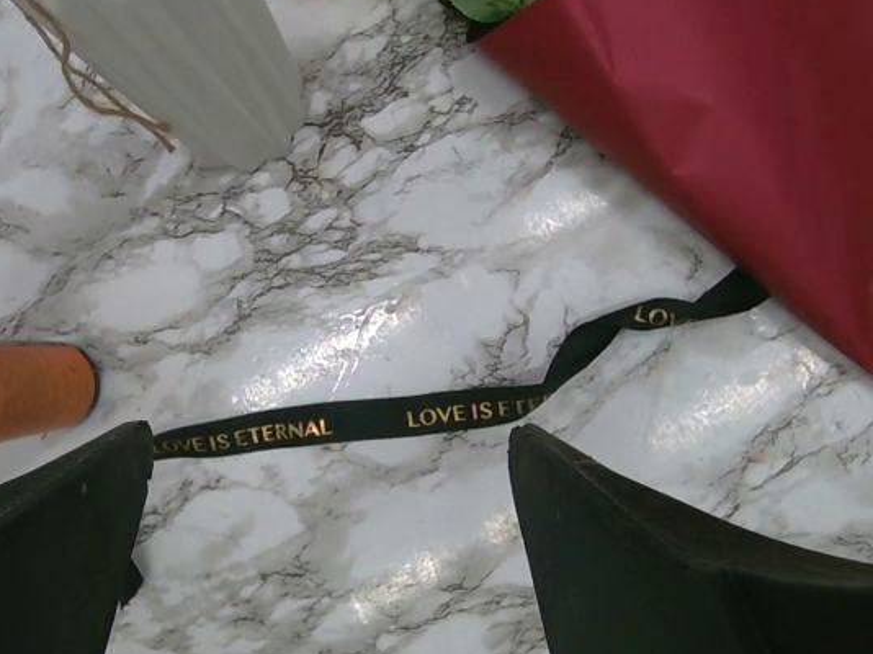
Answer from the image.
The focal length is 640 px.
- In the photo, does the black ribbon near column 483, row 406 lie right or left of the dark red paper near column 718, row 74?
= left
- Along the gripper's pointing axis, does a displacement of 30 cm bring the fingertips beyond the plane level with the black ribbon near column 483, row 406?
= Yes
- quick one: in the image, would the black ribbon near column 483, row 406 go down or up to get to the dark red paper near column 718, row 74?
= up
